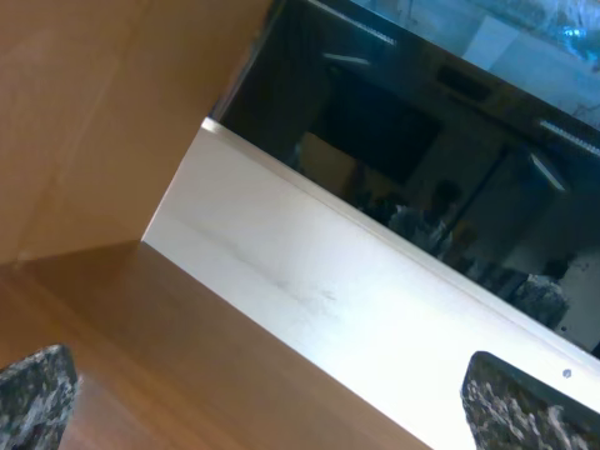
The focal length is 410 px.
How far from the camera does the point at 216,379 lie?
0.746 metres

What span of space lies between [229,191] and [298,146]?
220mm

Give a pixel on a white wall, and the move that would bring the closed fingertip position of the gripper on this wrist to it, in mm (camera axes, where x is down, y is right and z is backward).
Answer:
(379,311), offset (178, 198, -906)

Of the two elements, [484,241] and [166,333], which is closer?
[166,333]

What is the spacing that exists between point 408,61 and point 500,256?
53.7cm

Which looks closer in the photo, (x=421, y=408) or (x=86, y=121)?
(x=86, y=121)

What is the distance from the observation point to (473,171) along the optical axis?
102.5 centimetres

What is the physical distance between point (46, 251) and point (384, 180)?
78.8 cm

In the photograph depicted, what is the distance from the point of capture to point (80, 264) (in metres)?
0.817

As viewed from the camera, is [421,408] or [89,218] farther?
[421,408]

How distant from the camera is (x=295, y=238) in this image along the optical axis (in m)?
1.026

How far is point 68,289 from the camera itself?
28.41 inches

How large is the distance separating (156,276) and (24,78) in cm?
54.7

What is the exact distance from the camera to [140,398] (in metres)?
0.596

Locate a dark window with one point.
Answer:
(441,138)

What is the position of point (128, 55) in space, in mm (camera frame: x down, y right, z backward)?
(-285, -289, -665)

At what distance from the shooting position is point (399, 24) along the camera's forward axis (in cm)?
101.2

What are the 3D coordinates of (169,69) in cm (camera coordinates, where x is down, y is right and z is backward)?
(-30.8, -25.9, -79.0)

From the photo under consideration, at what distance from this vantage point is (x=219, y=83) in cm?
100.2
